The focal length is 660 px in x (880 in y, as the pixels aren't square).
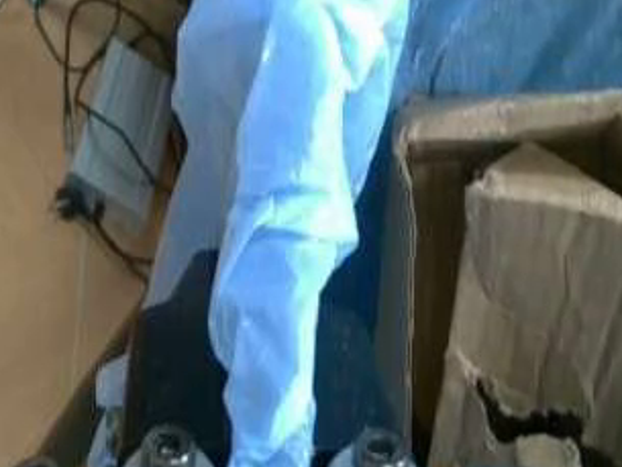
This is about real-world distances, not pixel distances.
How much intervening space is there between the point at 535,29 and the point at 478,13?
15 mm

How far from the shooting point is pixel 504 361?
6.31 inches

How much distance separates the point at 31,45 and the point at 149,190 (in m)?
0.280

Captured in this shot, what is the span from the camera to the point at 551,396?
0.513 feet

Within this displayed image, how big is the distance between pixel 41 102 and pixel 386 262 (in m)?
0.988

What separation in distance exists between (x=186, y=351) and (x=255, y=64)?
0.120 feet

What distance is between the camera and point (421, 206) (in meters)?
0.163

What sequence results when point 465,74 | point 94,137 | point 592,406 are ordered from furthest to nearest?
point 94,137 → point 465,74 → point 592,406

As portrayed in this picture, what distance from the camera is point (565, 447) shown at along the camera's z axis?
0.156 meters

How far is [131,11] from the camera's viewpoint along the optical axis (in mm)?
1238

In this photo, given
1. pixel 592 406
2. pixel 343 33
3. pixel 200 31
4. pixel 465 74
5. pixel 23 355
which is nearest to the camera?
pixel 343 33

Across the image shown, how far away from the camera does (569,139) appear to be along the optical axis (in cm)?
15.7

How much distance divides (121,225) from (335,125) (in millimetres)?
992

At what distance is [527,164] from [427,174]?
21 mm

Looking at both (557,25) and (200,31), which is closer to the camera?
(200,31)

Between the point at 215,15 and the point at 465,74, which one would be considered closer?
the point at 215,15

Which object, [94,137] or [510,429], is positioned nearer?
[510,429]

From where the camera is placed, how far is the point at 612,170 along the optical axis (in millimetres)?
156

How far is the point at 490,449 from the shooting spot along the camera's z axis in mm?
165

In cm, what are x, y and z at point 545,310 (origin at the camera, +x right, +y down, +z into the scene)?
(5.0, 1.3, 15.4)

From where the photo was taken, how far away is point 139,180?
1.038 meters

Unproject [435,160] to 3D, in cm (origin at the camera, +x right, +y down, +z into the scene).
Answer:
(2.8, -1.2, 16.0)

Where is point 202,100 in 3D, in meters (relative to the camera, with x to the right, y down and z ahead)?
(-0.019, -0.017, 0.115)
